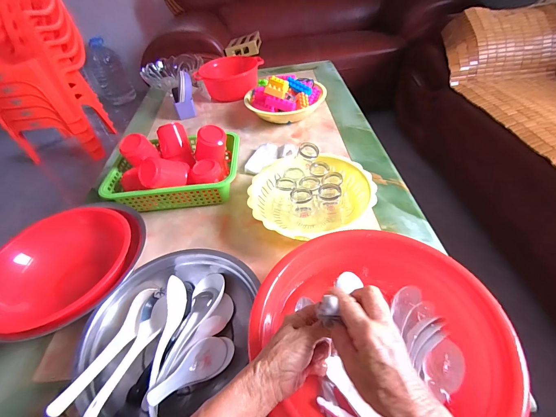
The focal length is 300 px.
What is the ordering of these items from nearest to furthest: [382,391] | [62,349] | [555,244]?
[382,391], [62,349], [555,244]

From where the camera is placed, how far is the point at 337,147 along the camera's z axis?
0.798 metres

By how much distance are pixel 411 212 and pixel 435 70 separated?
891mm

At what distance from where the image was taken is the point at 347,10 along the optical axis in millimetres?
1932

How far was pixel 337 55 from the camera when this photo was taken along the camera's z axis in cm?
157.8

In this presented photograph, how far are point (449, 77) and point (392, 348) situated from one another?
1.205 metres

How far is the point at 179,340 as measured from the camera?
0.445m

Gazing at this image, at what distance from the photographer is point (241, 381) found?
0.292 m

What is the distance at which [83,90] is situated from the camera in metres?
1.818

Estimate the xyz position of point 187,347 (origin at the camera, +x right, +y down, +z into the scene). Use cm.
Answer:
(-13.0, 20.0, 42.4)

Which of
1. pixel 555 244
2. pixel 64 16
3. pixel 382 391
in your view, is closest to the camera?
pixel 382 391

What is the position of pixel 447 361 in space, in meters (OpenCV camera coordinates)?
(0.210, 0.190, 0.365)

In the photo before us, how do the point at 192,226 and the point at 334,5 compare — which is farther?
the point at 334,5

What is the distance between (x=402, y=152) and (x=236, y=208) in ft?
4.224

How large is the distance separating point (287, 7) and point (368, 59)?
812 mm

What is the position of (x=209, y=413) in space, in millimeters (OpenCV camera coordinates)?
(-64, 191, 275)

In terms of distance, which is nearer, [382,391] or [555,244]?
[382,391]

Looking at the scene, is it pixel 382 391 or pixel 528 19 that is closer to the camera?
pixel 382 391

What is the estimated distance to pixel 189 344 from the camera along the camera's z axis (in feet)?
1.404

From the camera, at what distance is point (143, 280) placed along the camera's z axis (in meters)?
0.497

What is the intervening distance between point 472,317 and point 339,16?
213.2cm

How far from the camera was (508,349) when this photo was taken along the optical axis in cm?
32.8

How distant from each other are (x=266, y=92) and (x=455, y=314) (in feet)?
2.375
